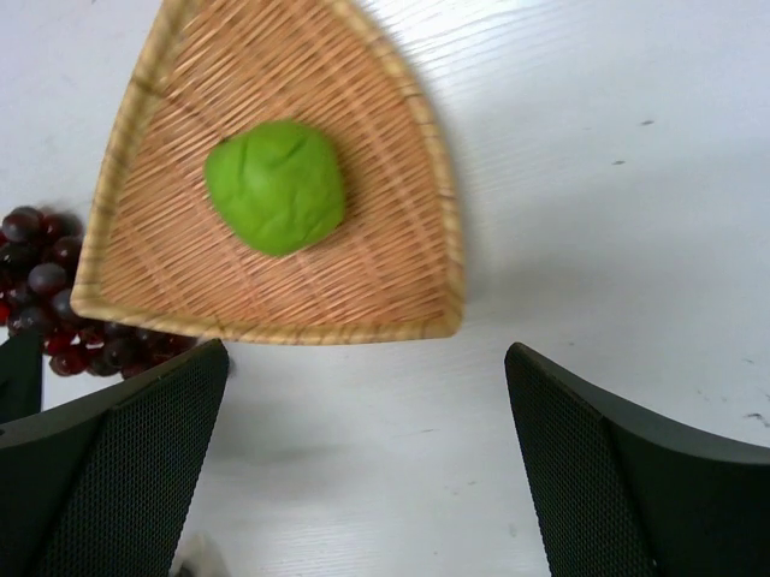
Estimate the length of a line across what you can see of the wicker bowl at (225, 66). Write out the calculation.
True size ≈ 19.4 cm
Edges: (101, 171), (449, 171)
Apparent size = 449 − 101 = 348 px
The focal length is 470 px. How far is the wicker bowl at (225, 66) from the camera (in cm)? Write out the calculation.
Distance = focal length × true size ÷ apparent size = 470 × 19.4 ÷ 348 = 26.2 cm
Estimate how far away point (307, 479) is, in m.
0.374
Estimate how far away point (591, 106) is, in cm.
23.6
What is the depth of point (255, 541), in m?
0.418
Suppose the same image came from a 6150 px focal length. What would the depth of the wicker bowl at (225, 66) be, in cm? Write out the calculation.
Distance = focal length × true size ÷ apparent size = 6150 × 19.4 ÷ 348 = 342.8 cm
